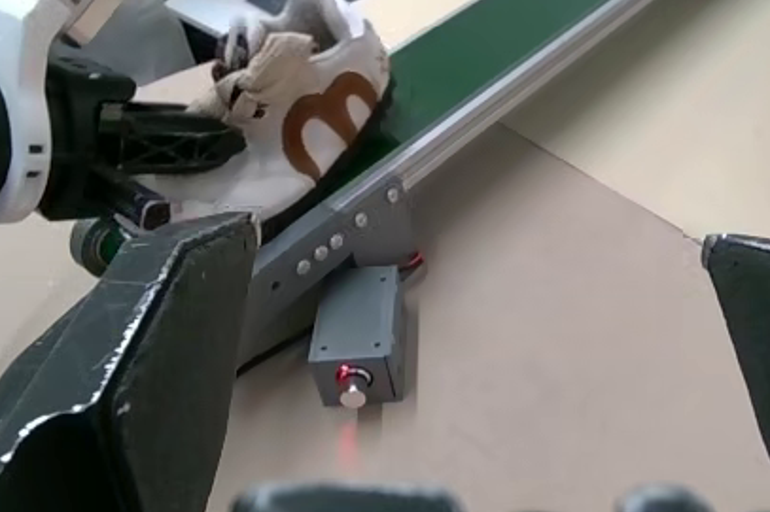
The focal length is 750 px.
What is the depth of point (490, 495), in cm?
29.6
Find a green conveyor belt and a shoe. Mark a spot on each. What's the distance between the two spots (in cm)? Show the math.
Green conveyor belt: pixel (443, 67), depth ≈ 44.9 cm
Shoe: pixel (299, 85), depth ≈ 35.9 cm
Gap in the image plane ≈ 7.4 cm
Depth gap = 44.9 − 35.9 = 9.0 cm
Straight-line distance = √(gap in the image plane² + depth gap²) = √(7.4² + 9.0²) = 11.7 cm
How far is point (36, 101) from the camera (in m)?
0.265
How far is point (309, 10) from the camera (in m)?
0.387
